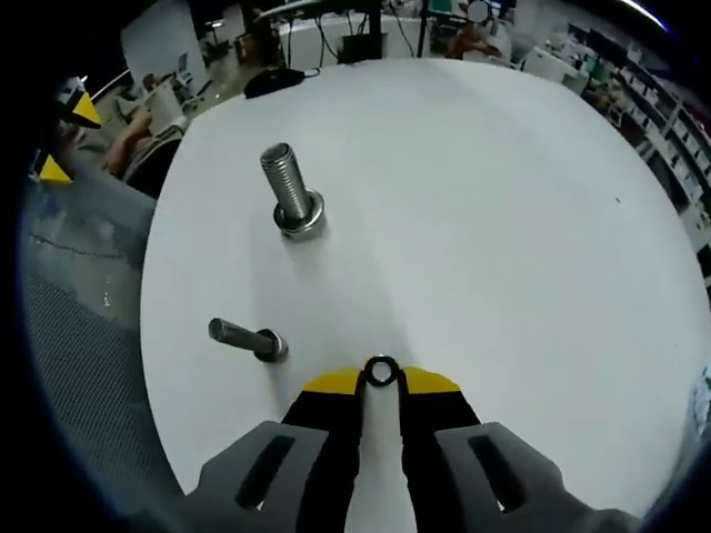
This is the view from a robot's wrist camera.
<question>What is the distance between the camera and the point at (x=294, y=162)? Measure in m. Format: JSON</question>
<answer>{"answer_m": 0.12}</answer>
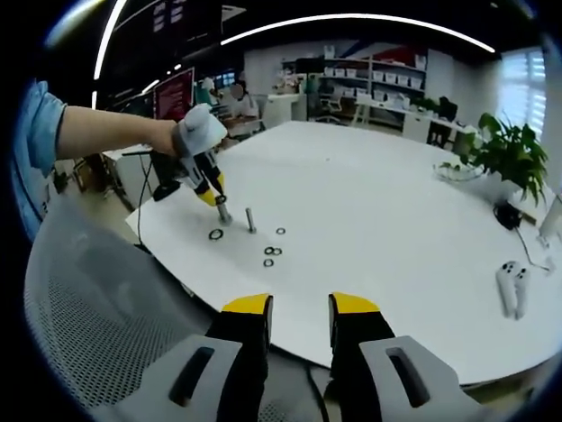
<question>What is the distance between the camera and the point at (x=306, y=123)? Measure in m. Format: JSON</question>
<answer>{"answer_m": 1.17}</answer>
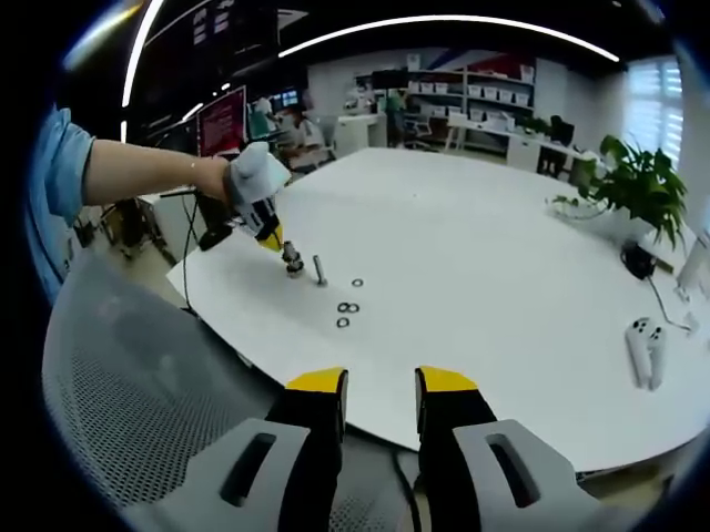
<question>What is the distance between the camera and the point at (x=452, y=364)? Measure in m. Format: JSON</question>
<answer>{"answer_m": 0.27}</answer>
